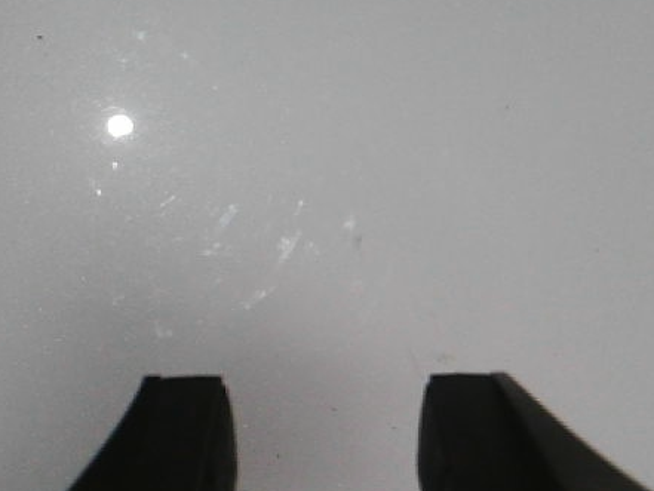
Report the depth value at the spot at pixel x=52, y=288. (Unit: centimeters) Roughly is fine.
About 30 centimeters
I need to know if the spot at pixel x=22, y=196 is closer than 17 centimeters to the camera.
No
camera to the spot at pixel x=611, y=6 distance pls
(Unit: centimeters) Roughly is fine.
About 39 centimeters
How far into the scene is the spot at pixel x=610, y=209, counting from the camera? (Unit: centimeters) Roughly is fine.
About 34 centimeters
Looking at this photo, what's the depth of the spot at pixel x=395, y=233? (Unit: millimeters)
About 327 millimeters
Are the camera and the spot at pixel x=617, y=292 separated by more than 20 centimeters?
Yes
